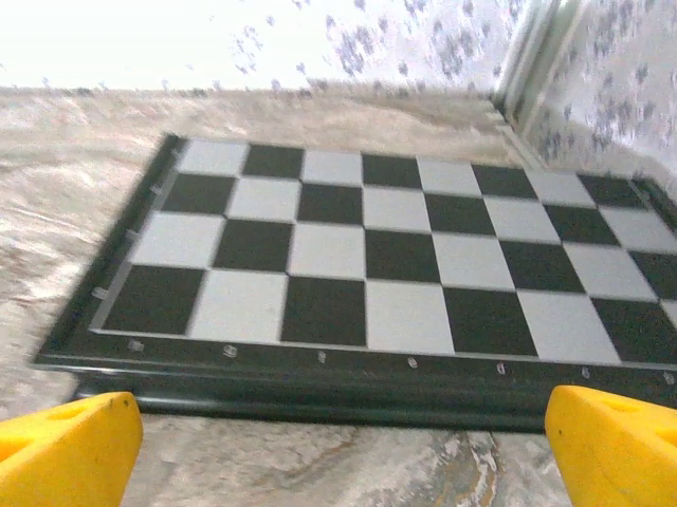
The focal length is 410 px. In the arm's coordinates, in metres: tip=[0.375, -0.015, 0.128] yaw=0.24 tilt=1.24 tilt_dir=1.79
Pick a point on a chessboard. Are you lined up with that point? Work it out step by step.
Chessboard: pixel (269, 280)
Where the gripper would land if lowered vertically: (330, 500)
Error right in the picture ~ -0.032 m
Error up in the picture ~ 0.096 m
Picture right, in the arm's axes = (cos(yaw), sin(yaw)) = (cos(0.24), sin(0.24)) = (0.971, 0.238)
Picture up, in the arm's axes = (-sin(yaw), cos(yaw)) = (-0.238, 0.971)
Move = error right * picture right + error up * picture up = -0.032 * (0.971, 0.238) + 0.096 * (-0.238, 0.971) = (-0.054, 0.086) m
Goal = tip + move = (0.375, -0.015) + (-0.054, 0.086) = (0.321, 0.071) m
Distance to move = sqrt((-0.054)**2 + 0.086**2) = 0.102 m
Lined up (within 0.02 m)? 0.102 >= 0.02, so no
